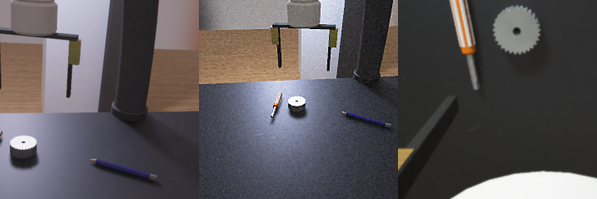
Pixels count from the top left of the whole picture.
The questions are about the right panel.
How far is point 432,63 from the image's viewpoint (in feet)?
0.990

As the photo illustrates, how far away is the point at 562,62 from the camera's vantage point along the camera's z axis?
27.8 centimetres

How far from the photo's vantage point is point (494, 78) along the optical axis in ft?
0.983

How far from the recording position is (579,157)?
1.090 feet

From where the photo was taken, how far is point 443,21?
278mm

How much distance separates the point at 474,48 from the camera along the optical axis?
275 mm
